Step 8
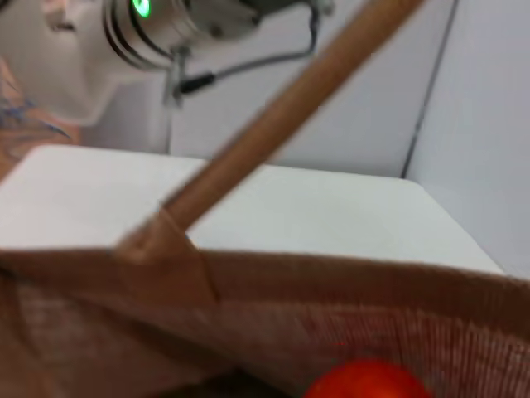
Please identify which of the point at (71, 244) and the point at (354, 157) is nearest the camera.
point at (71, 244)
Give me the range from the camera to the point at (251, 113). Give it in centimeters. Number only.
75.9
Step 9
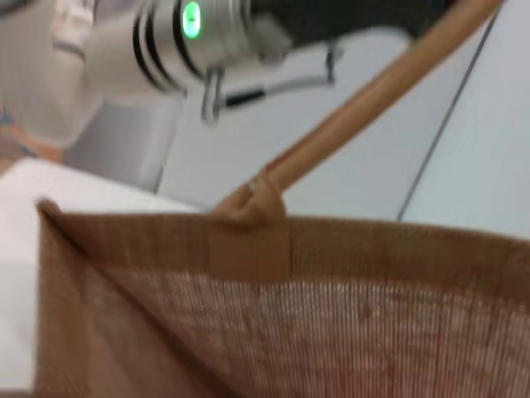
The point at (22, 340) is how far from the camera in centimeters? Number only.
35.0
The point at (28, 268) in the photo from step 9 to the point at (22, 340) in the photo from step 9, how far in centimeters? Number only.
9.4
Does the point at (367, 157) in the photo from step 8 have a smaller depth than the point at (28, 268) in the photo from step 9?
no
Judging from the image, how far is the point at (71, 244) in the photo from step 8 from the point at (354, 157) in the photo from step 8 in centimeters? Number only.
46.8
